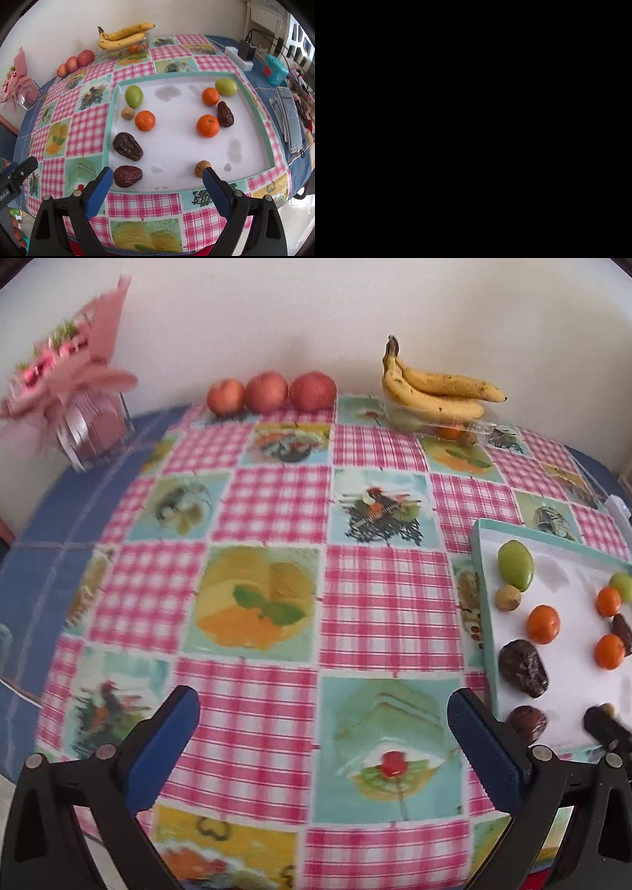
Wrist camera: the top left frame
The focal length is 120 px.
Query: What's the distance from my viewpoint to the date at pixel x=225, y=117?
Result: around 18.0 cm
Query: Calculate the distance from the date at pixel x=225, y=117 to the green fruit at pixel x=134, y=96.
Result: around 17.1 cm
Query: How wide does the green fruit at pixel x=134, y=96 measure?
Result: around 3.8 cm
